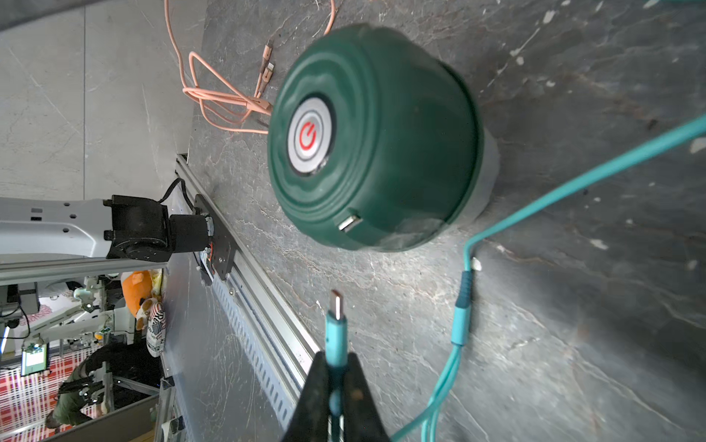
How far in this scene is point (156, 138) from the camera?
0.580 meters

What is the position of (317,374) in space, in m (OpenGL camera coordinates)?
(-0.011, -0.043, -0.074)

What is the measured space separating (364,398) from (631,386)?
5.34 inches

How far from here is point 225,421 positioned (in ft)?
1.339

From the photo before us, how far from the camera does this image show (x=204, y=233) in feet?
1.377

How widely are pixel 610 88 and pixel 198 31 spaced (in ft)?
2.388

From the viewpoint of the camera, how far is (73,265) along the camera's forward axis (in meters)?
0.318

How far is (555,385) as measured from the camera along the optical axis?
13.8 cm

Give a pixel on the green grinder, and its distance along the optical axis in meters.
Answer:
[373, 136], 0.077 meters

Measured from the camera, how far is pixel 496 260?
154 mm

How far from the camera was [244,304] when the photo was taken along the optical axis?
36.3 cm

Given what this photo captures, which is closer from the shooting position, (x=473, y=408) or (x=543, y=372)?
(x=543, y=372)

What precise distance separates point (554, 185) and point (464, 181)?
7.3cm

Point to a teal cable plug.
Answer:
(336,325)

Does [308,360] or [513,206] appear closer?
[513,206]

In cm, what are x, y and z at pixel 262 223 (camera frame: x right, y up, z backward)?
(-12.4, -0.3, -33.4)

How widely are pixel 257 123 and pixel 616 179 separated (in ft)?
1.170

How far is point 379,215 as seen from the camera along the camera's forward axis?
0.085 m

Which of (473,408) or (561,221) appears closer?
(561,221)
